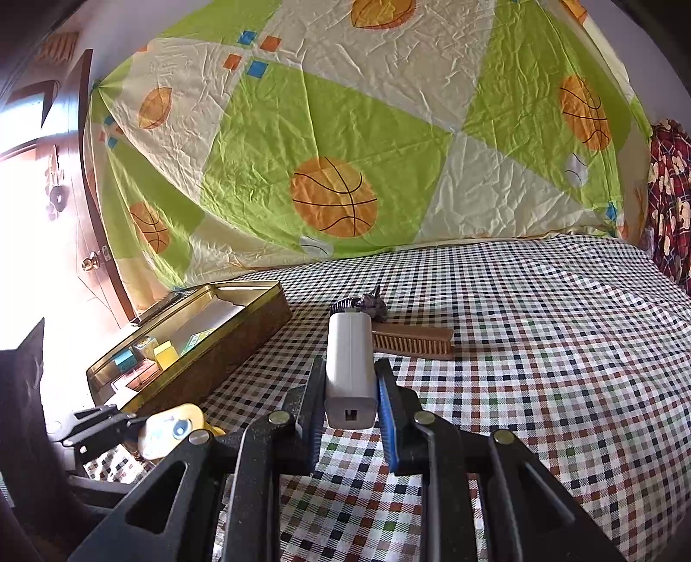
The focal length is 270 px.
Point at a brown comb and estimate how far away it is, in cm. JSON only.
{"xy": [428, 342], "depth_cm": 21.7}
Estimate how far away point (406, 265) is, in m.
0.431
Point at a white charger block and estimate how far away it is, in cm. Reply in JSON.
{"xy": [351, 379], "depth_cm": 10.2}
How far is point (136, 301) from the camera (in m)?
0.652
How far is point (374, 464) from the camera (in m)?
0.144
